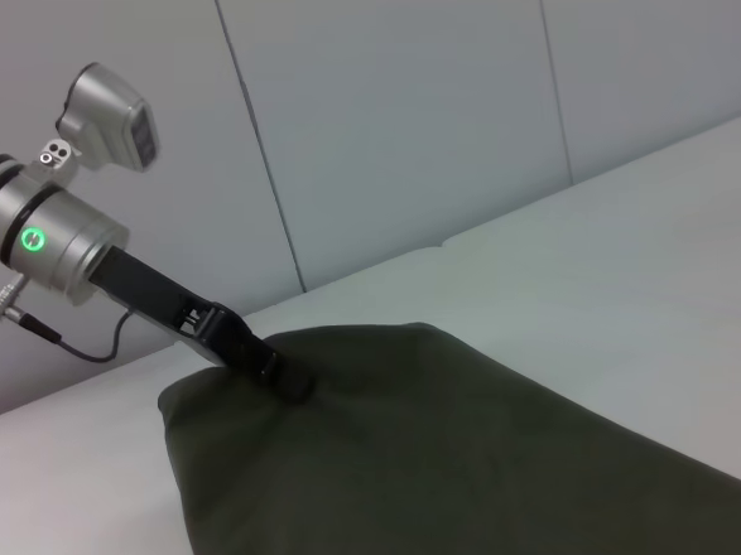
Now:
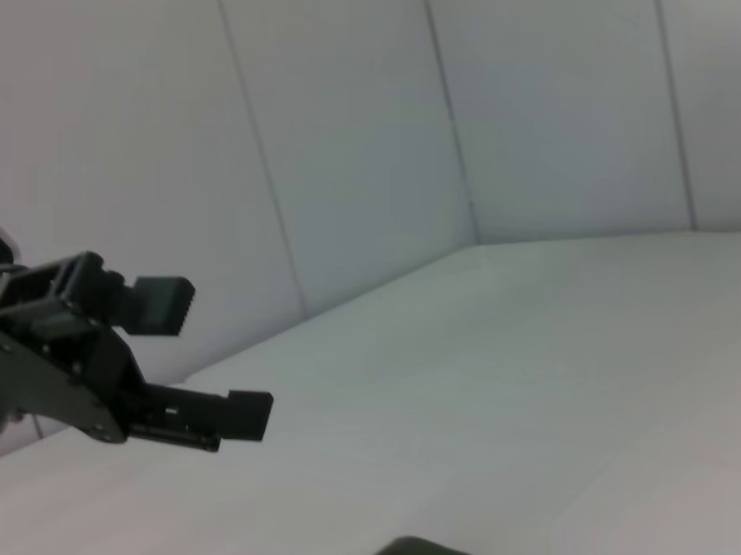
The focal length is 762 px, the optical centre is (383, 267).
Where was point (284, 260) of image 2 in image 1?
[552, 117]
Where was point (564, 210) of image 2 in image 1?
out of view
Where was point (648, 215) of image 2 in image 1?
out of view
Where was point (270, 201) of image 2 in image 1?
[541, 48]
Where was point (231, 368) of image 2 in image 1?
[491, 235]
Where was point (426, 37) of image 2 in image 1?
out of view
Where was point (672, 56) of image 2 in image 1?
out of view
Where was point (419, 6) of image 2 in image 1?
out of view
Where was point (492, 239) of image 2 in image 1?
out of view
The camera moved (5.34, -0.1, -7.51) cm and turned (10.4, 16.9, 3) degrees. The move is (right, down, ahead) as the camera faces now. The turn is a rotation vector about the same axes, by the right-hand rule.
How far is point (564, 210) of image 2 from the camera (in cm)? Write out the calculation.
In image 1: out of view, so can't triangulate
Depth by eye ≈ 116.7 cm
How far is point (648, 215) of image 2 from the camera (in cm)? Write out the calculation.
In image 1: out of view, so can't triangulate
Depth by eye ≈ 106.9 cm
